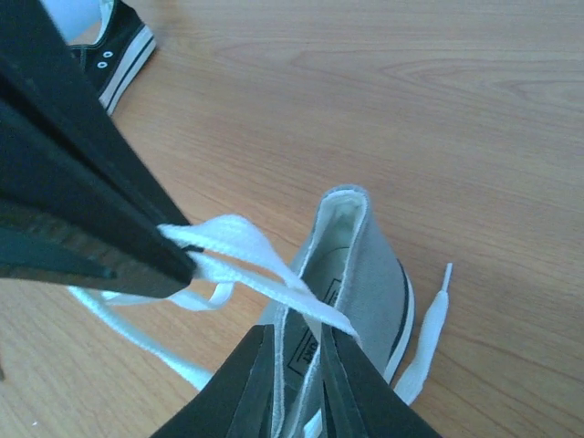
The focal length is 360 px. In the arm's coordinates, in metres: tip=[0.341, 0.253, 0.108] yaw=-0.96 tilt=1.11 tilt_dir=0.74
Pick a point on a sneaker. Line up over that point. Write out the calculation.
Sneaker: at (110, 61)
Going straight down, the gripper lands at: (296, 345)
Error right in the image ≈ -0.228 m
Error up in the image ≈ 0.339 m
Image right, in the arm's axes = (cos(yaw), sin(yaw)) = (cos(-0.96), sin(-0.96)) = (0.574, -0.819)
Image up, in the arm's axes = (-sin(yaw), cos(yaw)) = (0.819, 0.574)
Move = error right × image right + error up × image up = -0.228 × (0.574, -0.819) + 0.339 × (0.819, 0.574) = (0.147, 0.381) m
New position = tip + move = (0.341, 0.253) + (0.147, 0.381) = (0.488, 0.634) m
Distance to move = √(0.147² + 0.381²) = 0.408 m
Already lined up (within 0.02 m)? 0.408 ≥ 0.02, so no
